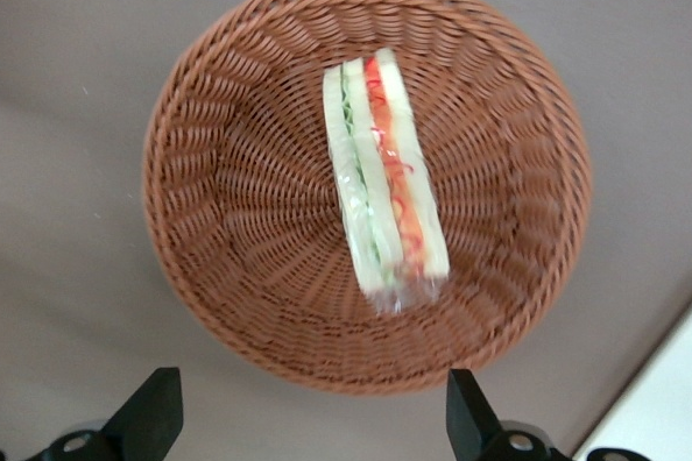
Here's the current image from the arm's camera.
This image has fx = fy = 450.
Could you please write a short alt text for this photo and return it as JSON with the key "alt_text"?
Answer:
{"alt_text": "A wrapped sandwich in a round brown woven basket, seen from above, with two black gripper fingers at the bottom edge"}
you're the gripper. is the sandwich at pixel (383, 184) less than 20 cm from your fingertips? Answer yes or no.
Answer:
yes
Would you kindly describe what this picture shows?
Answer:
The picture shows a plastic-wrapped sandwich lying in a round brown wicker basket on a grey surface, with the black fingers of a gripper visible at the bottom.
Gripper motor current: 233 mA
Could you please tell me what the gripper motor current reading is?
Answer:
The gripper motor current is 233 mA.
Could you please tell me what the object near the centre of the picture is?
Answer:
It is a sandwich in clear plastic wrapping.
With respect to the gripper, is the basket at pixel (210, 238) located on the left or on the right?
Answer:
left
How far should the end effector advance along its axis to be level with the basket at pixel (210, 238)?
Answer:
19 cm
